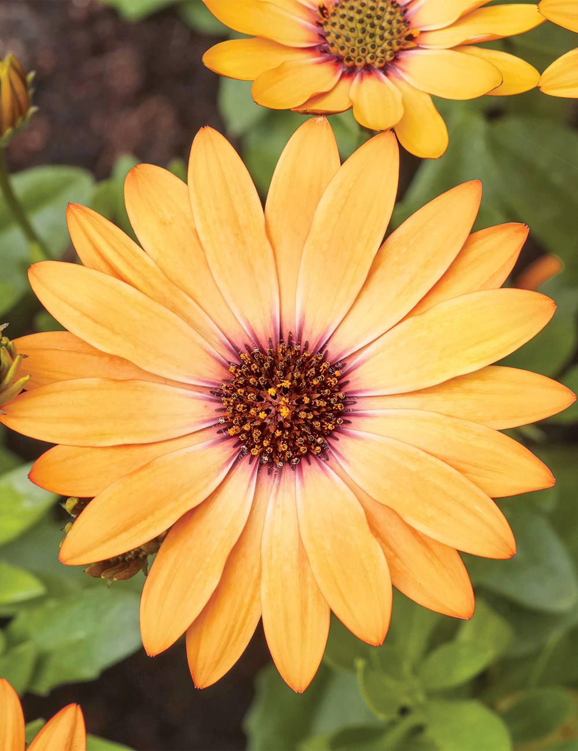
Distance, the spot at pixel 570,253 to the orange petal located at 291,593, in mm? Roughly 80 millimetres
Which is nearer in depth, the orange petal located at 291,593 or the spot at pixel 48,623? The orange petal located at 291,593
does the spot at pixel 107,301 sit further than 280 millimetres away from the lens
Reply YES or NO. NO
